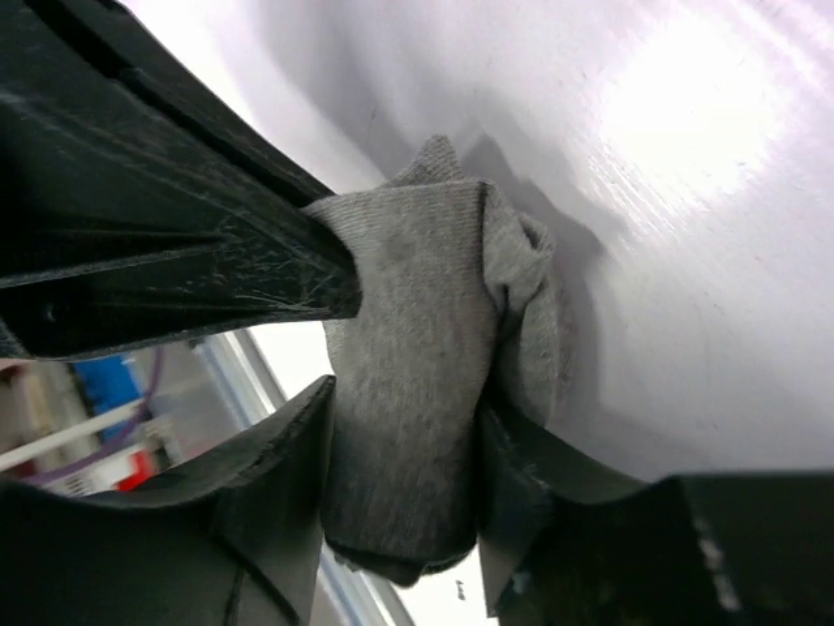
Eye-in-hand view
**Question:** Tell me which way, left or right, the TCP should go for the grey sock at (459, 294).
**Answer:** Right, that's it.

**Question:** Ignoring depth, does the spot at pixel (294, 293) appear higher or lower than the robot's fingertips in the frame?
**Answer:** The spot at pixel (294, 293) is higher in the frame.

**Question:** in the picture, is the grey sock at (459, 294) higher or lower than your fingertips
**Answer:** The grey sock at (459, 294) is higher in the picture.

